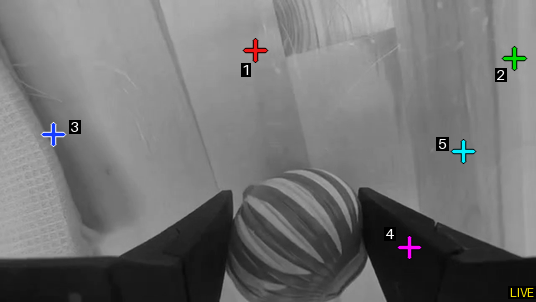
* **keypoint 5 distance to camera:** 0.115 meters
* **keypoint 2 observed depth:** 0.105 meters
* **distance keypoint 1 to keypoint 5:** 0.097 meters
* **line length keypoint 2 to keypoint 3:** 0.199 meters
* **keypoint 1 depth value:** 0.111 meters
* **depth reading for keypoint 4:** 0.070 meters
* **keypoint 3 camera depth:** 0.125 meters
